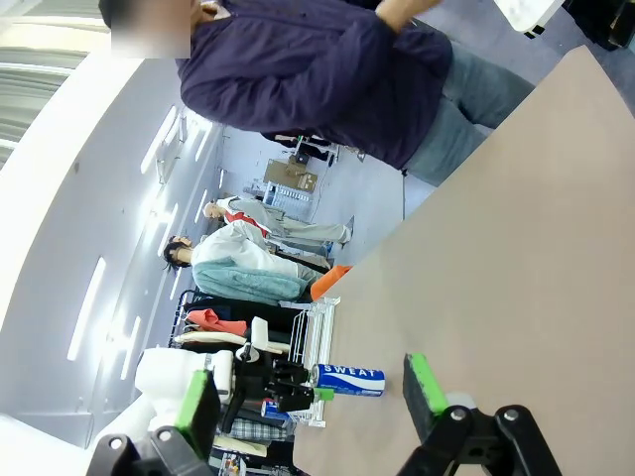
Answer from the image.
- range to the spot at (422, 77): 67.3 centimeters
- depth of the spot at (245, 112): 65.2 centimeters
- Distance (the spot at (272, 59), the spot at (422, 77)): 30.9 centimeters
